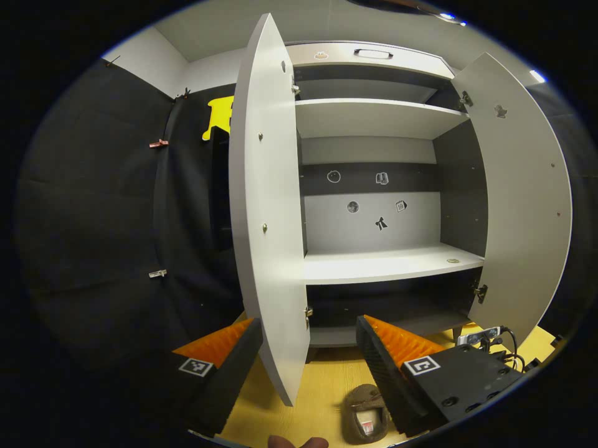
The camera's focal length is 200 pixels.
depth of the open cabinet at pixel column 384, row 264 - 44.7 centimetres.
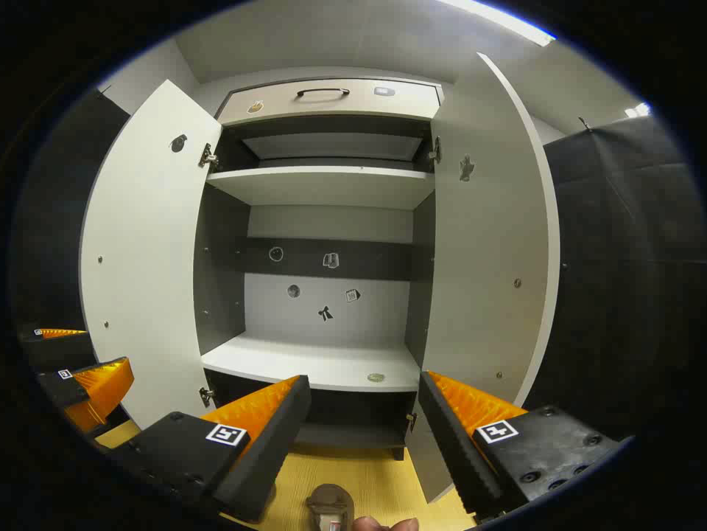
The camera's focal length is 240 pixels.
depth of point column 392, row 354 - 56.1 centimetres.
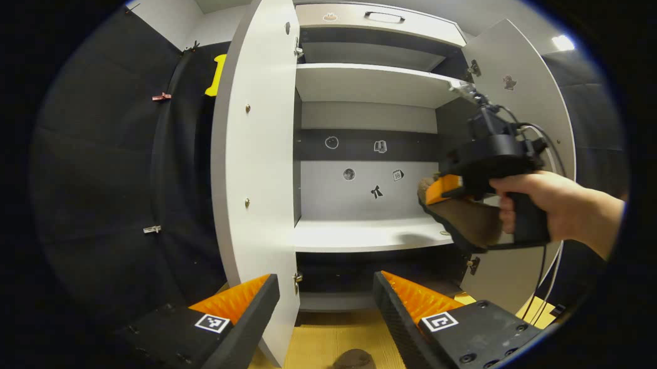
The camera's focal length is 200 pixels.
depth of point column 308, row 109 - 64.0 centimetres.
